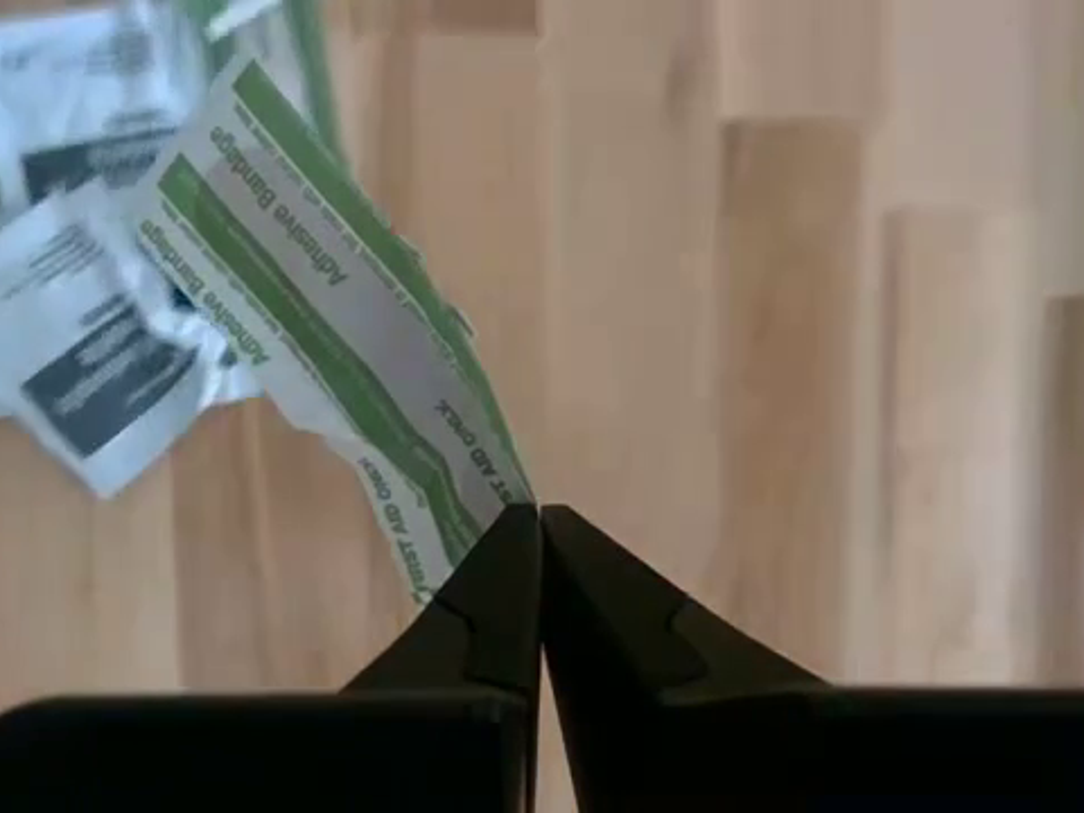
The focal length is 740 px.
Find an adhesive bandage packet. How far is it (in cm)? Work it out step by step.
Position in the image: (98, 362)
Opposite edges: (2, 231), (167, 446)
Apparent span = sqrt((167 - 2)**2 + (446 - 231)**2) = 271 px
Physical span ~ 5.6 cm
Distance = focal length * physical span / apparent span = 740 * 5.6 / 271 = 15.3 cm
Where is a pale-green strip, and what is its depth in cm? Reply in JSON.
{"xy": [344, 371], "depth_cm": 11.8}
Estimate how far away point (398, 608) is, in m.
0.175
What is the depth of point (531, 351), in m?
0.176
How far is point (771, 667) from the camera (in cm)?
6.1
